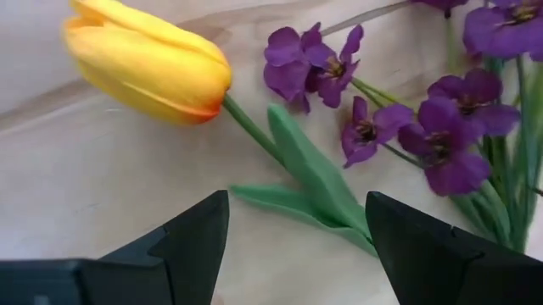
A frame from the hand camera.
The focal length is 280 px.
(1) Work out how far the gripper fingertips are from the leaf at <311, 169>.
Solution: 0.017 m
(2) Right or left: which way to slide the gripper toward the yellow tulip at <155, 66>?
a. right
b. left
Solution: b
